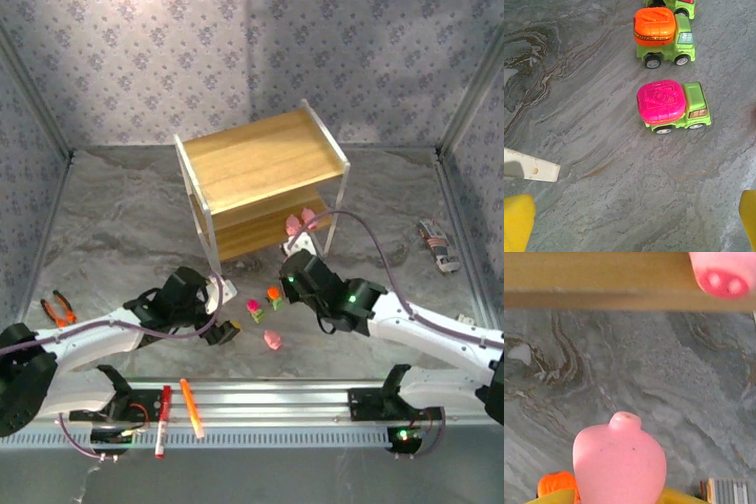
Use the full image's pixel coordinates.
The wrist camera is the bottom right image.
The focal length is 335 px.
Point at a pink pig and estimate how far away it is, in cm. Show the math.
Position in the image: (618, 464)
Edge pixels: (580, 495), (656, 500)
Size in pixels = sqrt((656 - 580)**2 + (500 - 495)**2) = 76 px
Actual size ~ 1.8 cm
Distance = focal length * actual size / size in pixels = 335 * 1.8 / 76 = 7.9 cm
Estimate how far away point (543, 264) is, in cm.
12.1
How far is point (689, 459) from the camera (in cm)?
25.3
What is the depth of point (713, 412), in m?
0.27
